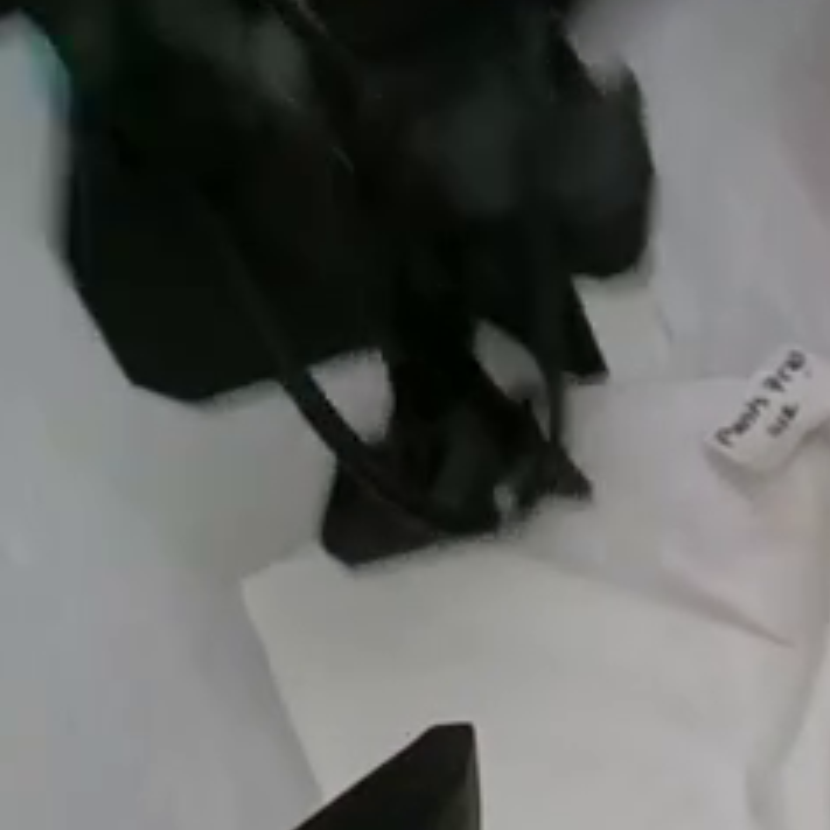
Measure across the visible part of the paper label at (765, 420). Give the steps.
Actual size ≈ 5.6 cm
Edges: (723, 458), (829, 366)
Apparent size = √((829 − 723)² + (458 − 366)²) = 140 px
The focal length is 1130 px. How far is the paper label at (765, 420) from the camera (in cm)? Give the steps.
Distance from the camera = focal length × actual size ÷ apparent size = 1130 × 5.6 ÷ 140 = 45.2 cm
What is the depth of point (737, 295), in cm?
44.9
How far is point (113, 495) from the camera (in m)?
0.441
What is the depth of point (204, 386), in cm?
25.1
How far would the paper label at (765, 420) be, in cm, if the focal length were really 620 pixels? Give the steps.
Distance from the camera = focal length × actual size ÷ apparent size = 620 × 5.6 ÷ 140 = 24.8 cm
